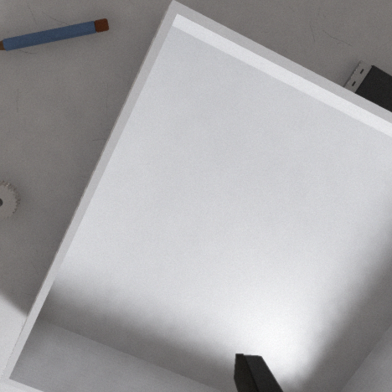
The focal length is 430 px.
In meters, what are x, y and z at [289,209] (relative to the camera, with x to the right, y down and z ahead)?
(0.078, 0.012, 0.381)

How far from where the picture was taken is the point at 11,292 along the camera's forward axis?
0.377 meters

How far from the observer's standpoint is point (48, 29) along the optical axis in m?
0.315

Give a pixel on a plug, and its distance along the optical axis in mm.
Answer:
(379, 88), 354 mm

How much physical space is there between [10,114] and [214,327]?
26.0cm

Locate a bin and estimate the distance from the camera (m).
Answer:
[262, 239], 0.387 m

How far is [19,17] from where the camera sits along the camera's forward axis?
1.015 feet

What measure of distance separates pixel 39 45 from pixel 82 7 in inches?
1.70

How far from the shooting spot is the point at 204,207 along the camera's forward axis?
0.371 meters

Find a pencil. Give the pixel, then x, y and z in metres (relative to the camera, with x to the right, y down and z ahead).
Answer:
(50,35), at (-0.107, -0.118, 0.309)

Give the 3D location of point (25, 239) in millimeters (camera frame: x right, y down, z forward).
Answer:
(-148, 38, 363)

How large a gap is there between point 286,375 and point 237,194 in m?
0.192

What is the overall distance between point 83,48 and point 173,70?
71 millimetres

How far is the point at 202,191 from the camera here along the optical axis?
0.366m

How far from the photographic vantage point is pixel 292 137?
0.362 metres

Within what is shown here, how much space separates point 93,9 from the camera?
31.5 cm

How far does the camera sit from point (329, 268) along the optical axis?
1.322ft
